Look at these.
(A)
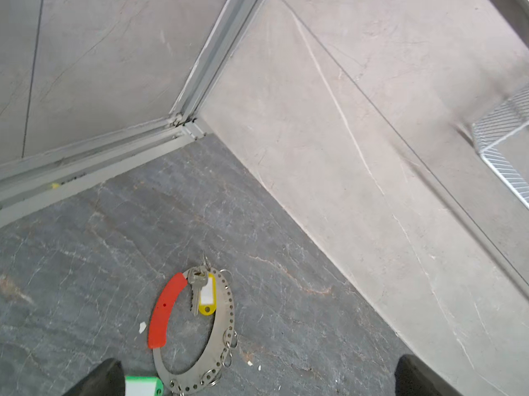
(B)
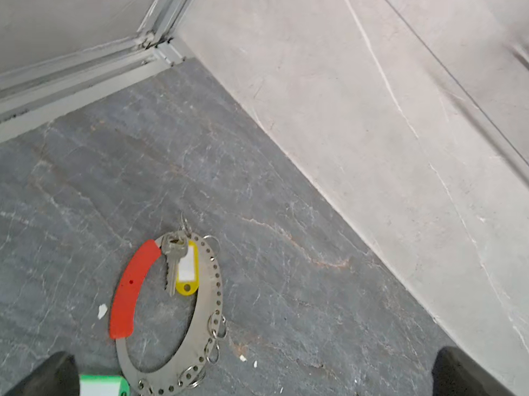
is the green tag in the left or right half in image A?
Left
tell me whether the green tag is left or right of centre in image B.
Left
